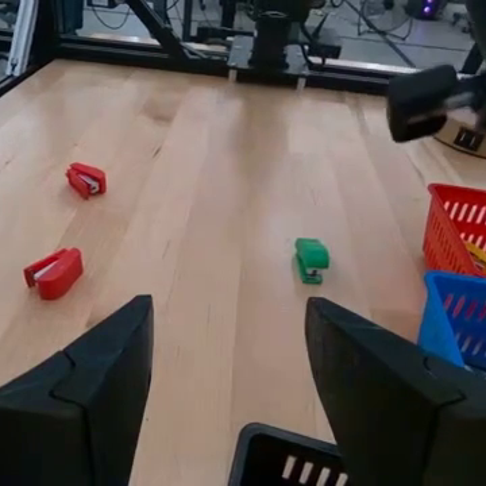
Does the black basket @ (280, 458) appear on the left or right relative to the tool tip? right
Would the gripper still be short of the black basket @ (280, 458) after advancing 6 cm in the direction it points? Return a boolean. false
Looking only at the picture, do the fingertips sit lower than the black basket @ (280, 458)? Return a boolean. false
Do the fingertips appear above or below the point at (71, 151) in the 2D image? below
